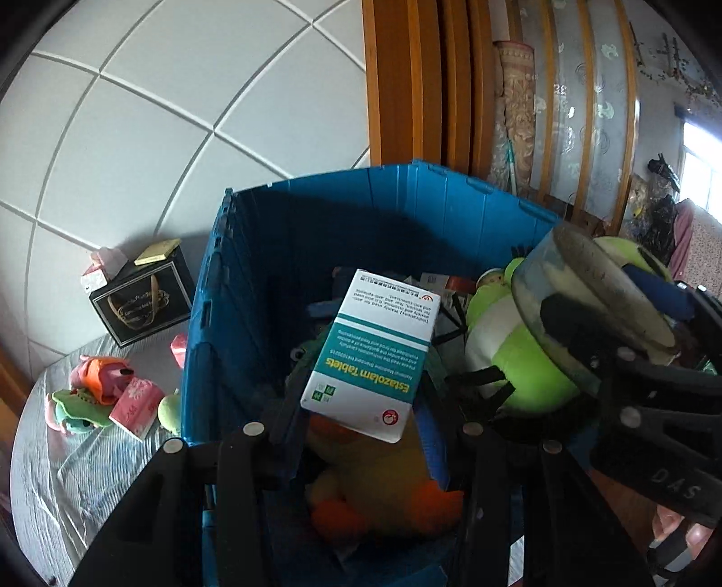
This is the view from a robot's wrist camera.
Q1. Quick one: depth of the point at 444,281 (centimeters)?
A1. 45.9 cm

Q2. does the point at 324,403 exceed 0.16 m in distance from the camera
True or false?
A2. false

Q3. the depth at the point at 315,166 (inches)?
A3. 28.8 in

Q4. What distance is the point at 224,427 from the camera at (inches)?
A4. 4.3 in

